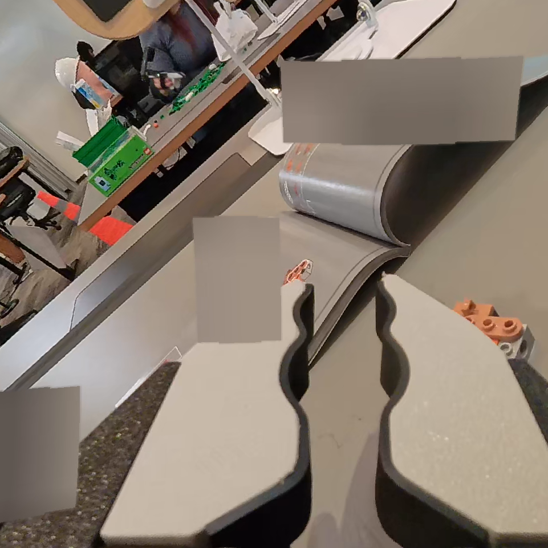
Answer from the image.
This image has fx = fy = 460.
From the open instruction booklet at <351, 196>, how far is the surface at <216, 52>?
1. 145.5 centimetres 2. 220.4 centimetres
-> 2
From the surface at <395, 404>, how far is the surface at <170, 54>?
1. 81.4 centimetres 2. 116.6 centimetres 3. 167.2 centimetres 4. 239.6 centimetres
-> 4
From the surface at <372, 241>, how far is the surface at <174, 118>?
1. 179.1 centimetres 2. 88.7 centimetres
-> 1
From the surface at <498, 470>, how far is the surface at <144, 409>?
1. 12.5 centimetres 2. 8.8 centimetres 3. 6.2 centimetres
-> 3
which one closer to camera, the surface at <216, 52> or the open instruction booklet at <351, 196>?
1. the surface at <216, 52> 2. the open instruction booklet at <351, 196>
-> 2
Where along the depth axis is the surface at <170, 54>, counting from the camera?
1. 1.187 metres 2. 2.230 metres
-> 2
